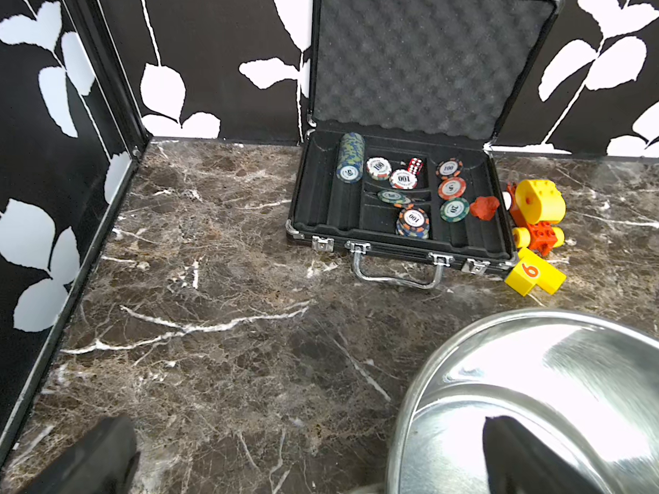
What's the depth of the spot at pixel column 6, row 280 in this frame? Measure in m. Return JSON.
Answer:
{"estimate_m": 0.380}
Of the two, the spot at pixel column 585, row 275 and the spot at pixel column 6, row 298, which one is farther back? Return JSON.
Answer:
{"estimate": "spot at pixel column 585, row 275"}
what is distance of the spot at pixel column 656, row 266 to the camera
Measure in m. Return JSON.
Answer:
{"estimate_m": 0.526}
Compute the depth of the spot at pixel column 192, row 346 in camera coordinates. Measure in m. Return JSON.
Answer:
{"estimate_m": 0.409}
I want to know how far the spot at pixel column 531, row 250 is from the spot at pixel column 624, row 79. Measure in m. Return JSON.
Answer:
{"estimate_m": 0.313}
